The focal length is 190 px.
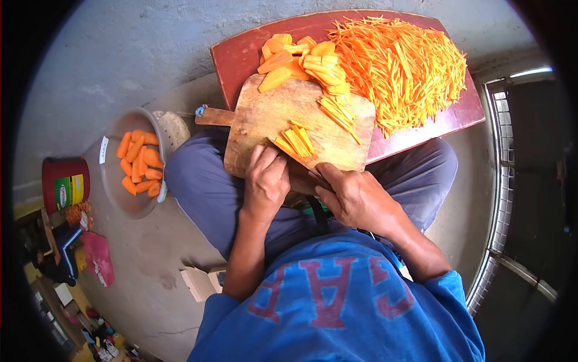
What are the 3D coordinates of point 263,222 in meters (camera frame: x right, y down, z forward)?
(-0.058, 0.059, 0.324)

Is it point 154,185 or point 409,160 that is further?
point 154,185

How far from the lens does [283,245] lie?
1.247 feet

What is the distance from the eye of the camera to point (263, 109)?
1.159 feet

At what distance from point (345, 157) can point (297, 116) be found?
0.423ft

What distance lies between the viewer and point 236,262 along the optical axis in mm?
330

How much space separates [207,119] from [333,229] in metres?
0.369

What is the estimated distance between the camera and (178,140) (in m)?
0.504

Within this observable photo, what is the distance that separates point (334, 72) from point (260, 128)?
19.3 centimetres

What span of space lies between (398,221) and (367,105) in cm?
25.3

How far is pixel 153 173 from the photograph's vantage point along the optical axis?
1.580 ft

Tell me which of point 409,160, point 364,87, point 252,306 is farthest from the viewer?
point 409,160

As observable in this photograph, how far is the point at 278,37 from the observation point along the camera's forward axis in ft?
1.105

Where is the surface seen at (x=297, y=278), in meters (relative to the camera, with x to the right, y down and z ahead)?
(0.002, 0.140, 0.268)

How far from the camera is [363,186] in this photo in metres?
0.252

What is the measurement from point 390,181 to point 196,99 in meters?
0.963

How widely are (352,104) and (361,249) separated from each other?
29.4 cm

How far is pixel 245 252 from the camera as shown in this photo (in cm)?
33.0

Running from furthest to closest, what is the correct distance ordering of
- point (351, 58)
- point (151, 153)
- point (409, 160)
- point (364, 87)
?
point (151, 153), point (409, 160), point (364, 87), point (351, 58)

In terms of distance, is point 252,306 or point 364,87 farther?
point 364,87

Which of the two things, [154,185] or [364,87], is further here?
[154,185]

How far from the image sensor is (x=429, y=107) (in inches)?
14.46

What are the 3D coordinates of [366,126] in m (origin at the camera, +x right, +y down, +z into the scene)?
(0.152, -0.135, 0.358)
